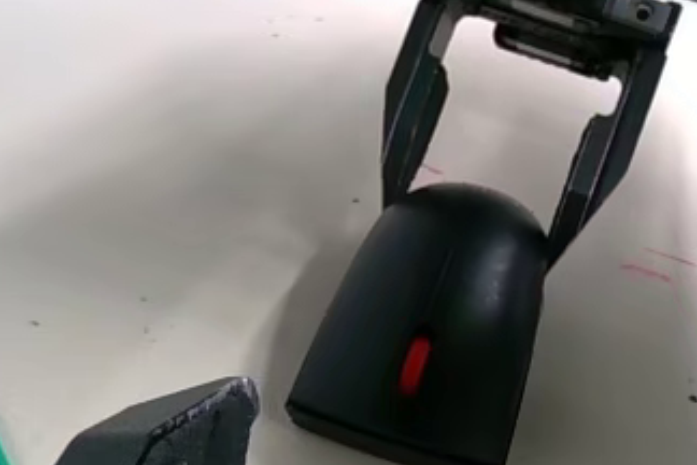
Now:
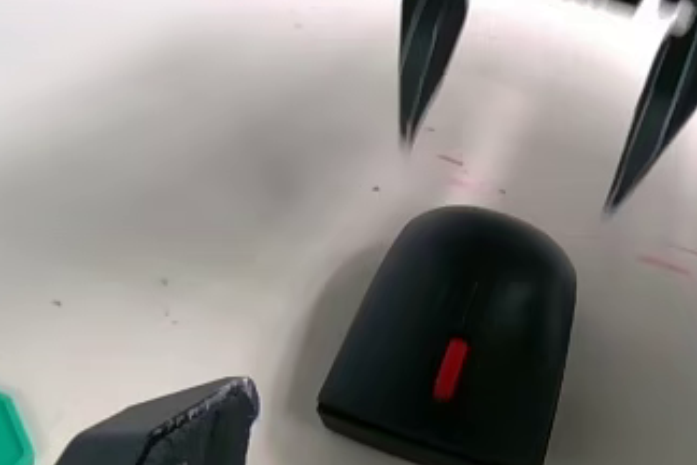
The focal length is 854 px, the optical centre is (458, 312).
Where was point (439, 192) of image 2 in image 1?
hidden
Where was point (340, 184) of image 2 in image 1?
[318, 195]
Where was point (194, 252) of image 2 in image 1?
[172, 268]
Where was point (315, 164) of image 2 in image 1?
[292, 176]
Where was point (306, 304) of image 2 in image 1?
[285, 318]
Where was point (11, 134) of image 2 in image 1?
out of view
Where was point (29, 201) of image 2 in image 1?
[4, 220]
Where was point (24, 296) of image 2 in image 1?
[1, 316]
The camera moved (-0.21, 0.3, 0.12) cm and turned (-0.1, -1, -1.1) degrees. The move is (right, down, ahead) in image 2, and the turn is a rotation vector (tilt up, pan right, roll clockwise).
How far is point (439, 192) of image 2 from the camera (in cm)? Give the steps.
Same point in image 1: hidden, so can't triangulate
Estimated depth ≈ 32.8 cm
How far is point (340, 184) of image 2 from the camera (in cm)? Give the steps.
Same point in image 1: (318, 195)
Lens distortion: small
Without the rotation = (318, 195) rotated by (0.1, 1, 1.1) degrees = (336, 191)
Parallax in y = 191 - 184 = 7 px, too small to triangulate
Estimated depth ≈ 31.5 cm
